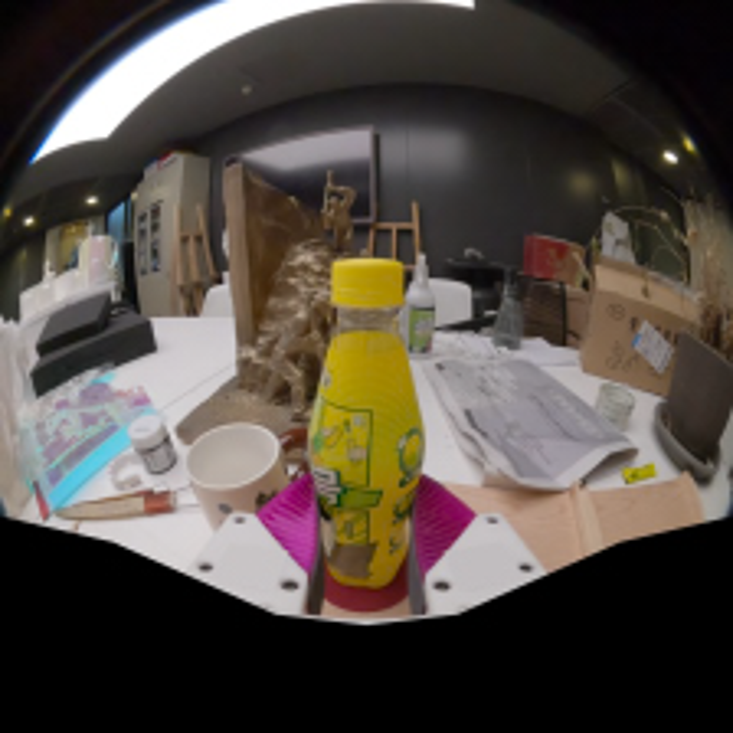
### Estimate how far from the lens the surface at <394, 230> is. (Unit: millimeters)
About 2037 millimeters from the camera.

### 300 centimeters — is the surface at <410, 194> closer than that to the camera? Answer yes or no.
Yes.

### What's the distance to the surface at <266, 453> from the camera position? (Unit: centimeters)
23.5 centimeters, roughly.

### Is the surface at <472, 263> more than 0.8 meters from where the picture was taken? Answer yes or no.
Yes.

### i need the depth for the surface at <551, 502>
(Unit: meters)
Estimated at 0.241 meters.

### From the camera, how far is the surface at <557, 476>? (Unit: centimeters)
The surface at <557, 476> sits about 26.5 centimeters away.

